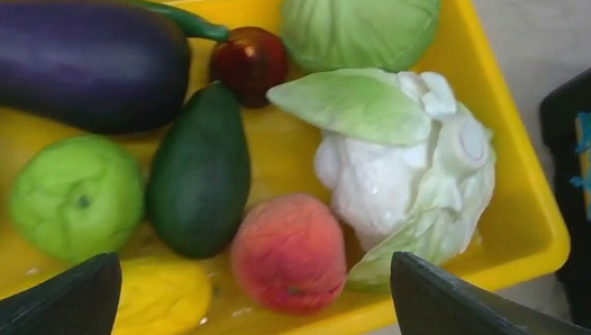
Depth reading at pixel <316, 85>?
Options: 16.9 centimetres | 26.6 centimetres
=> 26.6 centimetres
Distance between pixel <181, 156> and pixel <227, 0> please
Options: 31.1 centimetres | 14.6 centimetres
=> 14.6 centimetres
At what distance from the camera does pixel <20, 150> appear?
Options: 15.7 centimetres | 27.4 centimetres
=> 27.4 centimetres
